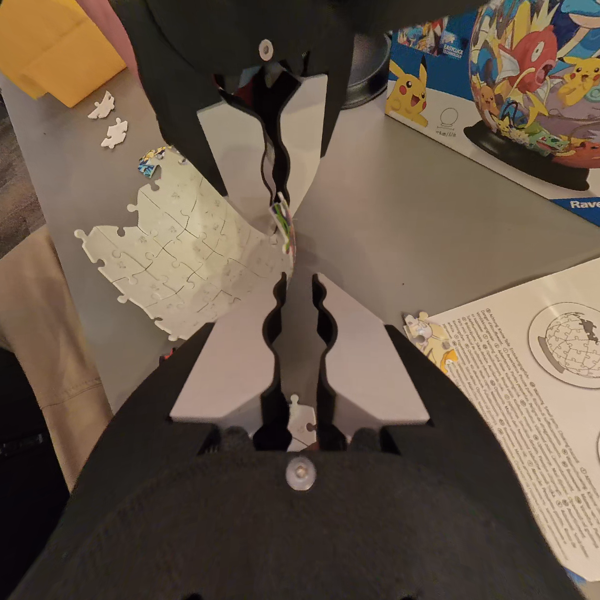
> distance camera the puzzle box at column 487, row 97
155 mm
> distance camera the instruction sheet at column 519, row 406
152 mm
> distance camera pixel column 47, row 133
330 mm
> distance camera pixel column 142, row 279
184 mm
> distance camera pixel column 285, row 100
116 mm
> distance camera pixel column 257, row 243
191 mm
